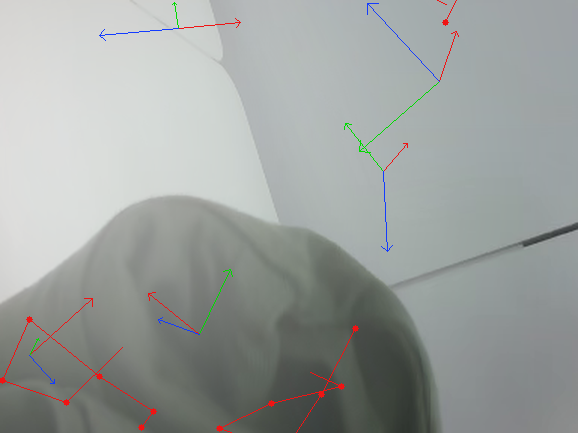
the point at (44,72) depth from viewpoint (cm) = 41.8
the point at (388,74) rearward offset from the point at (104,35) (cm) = 19.8
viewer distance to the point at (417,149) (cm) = 68.6
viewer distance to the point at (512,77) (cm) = 66.7
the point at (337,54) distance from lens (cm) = 71.0
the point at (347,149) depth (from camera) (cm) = 70.3
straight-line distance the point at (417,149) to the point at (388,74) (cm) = 6.2
